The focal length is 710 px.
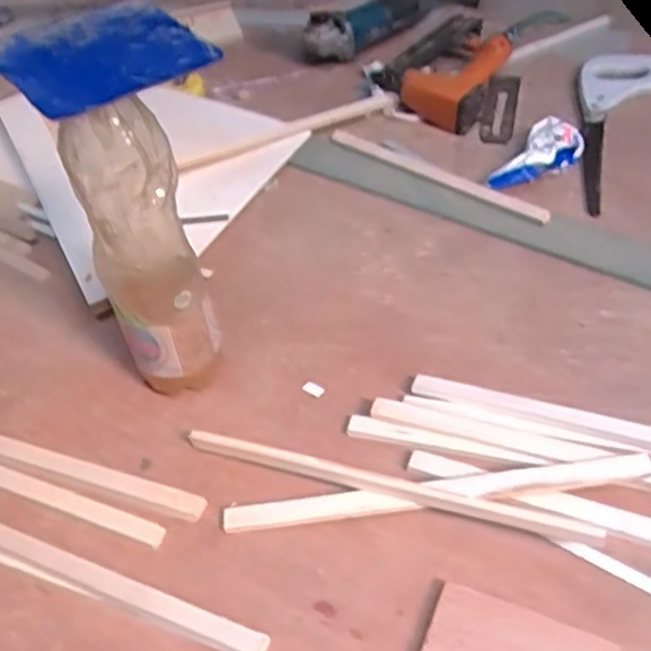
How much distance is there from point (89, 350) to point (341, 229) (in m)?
0.320

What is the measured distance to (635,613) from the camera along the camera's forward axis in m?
0.517

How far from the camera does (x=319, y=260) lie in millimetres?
820

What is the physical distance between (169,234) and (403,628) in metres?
0.368

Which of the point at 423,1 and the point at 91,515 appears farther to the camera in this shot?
the point at 423,1

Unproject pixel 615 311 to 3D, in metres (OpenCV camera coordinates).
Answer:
(0.293, -0.014, 0.718)

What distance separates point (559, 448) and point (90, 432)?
1.443ft

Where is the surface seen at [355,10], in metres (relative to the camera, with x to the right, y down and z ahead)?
(0.048, -0.492, 1.103)

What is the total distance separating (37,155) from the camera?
1006 millimetres

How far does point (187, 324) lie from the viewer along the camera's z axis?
2.088ft

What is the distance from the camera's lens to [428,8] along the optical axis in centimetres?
115.0

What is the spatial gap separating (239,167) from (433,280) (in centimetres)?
30.9

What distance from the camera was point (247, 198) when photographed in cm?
90.4

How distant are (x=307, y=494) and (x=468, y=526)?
0.453 feet

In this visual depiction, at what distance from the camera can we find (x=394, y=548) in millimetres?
578

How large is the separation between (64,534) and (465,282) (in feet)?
1.529

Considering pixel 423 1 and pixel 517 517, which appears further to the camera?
pixel 423 1

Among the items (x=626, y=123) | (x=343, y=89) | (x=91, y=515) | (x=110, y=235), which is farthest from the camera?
(x=343, y=89)

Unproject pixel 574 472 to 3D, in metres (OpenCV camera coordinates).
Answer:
(0.204, 0.120, 0.583)

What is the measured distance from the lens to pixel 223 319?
0.774m

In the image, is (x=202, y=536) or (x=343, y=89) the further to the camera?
(x=343, y=89)

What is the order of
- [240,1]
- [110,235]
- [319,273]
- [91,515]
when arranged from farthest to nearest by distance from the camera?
[240,1]
[319,273]
[91,515]
[110,235]

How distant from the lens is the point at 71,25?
50.1cm
